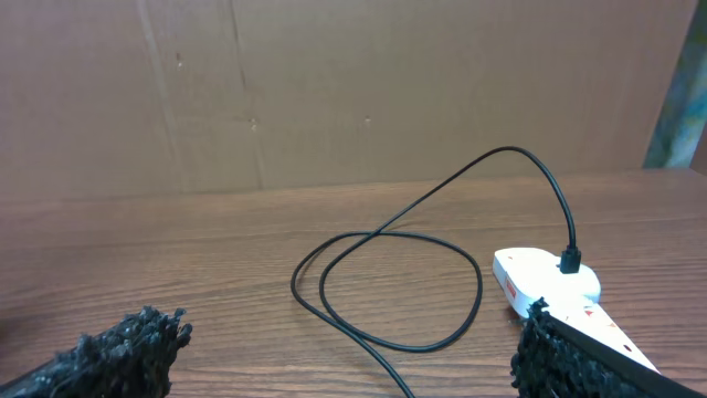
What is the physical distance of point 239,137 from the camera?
2.006 ft

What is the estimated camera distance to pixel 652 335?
0.30m

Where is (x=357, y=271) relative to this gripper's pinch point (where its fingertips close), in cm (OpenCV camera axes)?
(0.8, 5.0, 31.8)

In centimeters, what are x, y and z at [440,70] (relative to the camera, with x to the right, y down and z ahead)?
(14.1, -19.9, 56.0)

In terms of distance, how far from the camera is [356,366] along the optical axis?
29.7 centimetres

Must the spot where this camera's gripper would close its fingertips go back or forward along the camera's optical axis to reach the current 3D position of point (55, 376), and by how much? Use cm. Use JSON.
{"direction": "back", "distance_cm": 3.6}

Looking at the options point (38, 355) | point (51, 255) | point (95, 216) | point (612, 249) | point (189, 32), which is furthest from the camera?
point (95, 216)

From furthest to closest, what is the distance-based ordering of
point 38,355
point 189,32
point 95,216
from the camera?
point 95,216, point 189,32, point 38,355

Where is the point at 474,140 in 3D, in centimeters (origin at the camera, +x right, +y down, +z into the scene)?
(21.0, -9.6, 60.6)

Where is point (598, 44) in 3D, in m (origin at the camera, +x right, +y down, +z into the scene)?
(0.377, -0.232, 0.540)

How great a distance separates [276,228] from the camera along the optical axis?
1.697 ft

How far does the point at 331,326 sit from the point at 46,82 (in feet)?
2.02

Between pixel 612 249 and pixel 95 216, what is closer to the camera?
pixel 612 249

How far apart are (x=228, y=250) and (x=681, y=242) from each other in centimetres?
55.2

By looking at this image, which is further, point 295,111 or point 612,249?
point 295,111

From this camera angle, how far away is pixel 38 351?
1.103 feet

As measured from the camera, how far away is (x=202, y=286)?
1.336ft

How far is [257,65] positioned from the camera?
56.3 centimetres

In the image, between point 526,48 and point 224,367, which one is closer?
point 224,367

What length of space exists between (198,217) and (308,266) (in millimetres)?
240

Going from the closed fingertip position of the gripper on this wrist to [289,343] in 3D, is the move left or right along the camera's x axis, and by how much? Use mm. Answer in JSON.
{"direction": "left", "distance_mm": 55}

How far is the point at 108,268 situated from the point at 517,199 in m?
0.58

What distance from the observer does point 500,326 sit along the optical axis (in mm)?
324

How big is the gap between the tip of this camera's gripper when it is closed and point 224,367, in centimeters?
26.1

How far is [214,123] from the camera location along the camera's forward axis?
602 mm

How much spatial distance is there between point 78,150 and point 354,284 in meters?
0.56

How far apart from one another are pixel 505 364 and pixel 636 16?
55.1 centimetres
